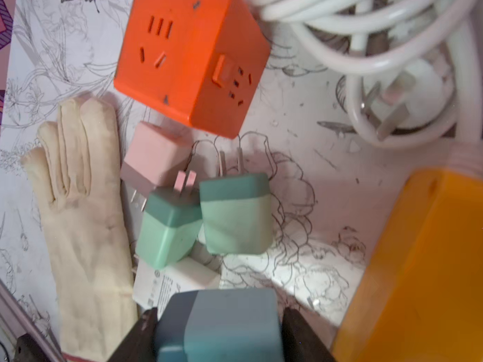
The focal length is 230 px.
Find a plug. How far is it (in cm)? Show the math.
Pixel: (234, 196)
Edges: (200, 205), (270, 198)
Span in the image = √((270 − 200)² + (205 − 198)²) = 70 px
Actual span ≈ 4.4 cm
Distance from the camera = focal length × actual span ÷ span in the image = 230 × 4.4 ÷ 70 = 14.5 cm
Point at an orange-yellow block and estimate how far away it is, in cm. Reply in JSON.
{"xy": [471, 237], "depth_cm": 7.8}
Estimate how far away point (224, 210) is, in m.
0.144
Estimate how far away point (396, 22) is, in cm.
9.3
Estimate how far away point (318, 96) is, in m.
0.141
